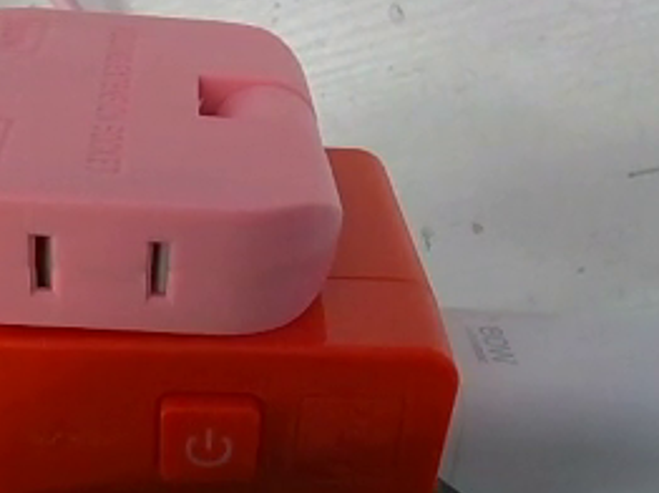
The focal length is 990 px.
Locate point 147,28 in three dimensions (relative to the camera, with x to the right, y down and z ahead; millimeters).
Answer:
(-26, -31, 145)

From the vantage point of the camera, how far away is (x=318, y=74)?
31.1cm

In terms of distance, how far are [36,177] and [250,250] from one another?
0.024m

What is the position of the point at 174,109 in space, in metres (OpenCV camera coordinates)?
(-0.019, -0.017, 0.123)

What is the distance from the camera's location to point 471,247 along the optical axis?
0.991 feet

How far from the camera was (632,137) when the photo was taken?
0.280 meters

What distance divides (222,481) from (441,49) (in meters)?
0.200

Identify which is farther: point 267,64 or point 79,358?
point 267,64

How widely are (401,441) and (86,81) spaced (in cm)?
6.0

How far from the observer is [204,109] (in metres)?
0.132

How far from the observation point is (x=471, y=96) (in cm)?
29.5

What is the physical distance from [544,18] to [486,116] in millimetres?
29

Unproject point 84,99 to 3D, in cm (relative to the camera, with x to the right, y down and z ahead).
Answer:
(-3.0, -1.8, 12.3)

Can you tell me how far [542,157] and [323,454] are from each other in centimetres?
18.7

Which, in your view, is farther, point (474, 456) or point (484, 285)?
point (484, 285)

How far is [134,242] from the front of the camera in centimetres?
10.5

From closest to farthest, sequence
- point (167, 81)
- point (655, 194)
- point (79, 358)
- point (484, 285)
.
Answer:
point (79, 358) → point (167, 81) → point (655, 194) → point (484, 285)

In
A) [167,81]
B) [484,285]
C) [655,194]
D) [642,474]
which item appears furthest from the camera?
[484,285]

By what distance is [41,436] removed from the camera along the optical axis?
0.114 meters

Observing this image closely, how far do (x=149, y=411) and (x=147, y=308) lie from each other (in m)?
0.014

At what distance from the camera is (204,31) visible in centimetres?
14.7

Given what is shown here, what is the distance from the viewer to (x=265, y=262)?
0.109 m
